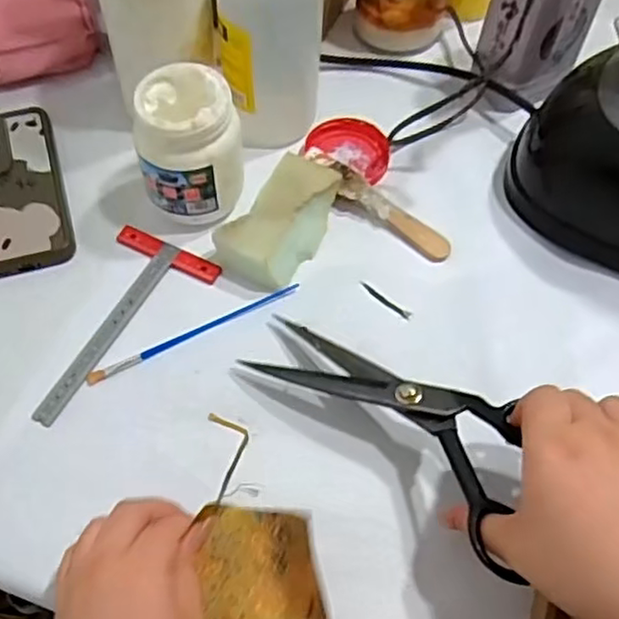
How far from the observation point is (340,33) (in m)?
0.680

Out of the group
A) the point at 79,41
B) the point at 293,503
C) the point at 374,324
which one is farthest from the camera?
the point at 79,41

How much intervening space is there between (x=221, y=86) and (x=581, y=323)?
0.303 m

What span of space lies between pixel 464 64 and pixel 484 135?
3.35 inches

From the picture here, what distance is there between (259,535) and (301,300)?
18.6 centimetres

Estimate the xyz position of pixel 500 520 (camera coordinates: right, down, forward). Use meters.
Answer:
(0.101, 0.113, 0.348)

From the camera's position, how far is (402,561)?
398 mm

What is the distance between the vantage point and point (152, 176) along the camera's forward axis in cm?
50.2

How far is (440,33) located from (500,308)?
296 mm

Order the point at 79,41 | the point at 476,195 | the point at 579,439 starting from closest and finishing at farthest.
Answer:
the point at 579,439, the point at 476,195, the point at 79,41

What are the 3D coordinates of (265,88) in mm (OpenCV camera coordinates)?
(-36, -167, 554)

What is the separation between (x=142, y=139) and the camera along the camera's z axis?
485 millimetres

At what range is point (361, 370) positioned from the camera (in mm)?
441

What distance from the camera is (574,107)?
0.532 metres

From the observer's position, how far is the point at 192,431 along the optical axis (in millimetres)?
444

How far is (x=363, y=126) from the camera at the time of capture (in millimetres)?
593

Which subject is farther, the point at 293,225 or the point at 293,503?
the point at 293,225

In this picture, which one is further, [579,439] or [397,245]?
[397,245]

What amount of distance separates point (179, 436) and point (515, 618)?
24.1 centimetres

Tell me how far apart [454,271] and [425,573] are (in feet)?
0.752

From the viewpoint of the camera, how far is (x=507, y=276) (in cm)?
51.6

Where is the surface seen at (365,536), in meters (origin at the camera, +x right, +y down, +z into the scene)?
(0.036, 0.144, 0.407)

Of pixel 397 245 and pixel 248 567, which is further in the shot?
pixel 397 245
